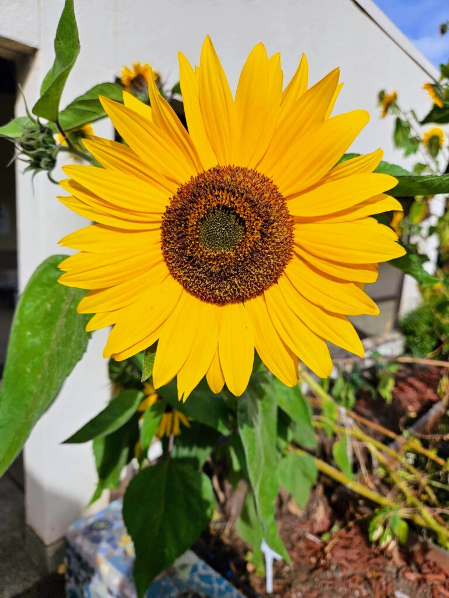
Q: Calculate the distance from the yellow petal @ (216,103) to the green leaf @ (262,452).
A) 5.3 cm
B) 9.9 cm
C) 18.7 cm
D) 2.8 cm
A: C
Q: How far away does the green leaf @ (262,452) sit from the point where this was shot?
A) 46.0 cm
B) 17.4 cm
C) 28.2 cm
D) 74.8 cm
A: C
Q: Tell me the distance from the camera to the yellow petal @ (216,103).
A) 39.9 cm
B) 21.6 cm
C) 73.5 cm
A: B
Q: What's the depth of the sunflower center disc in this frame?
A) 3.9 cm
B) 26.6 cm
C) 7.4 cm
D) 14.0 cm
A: B
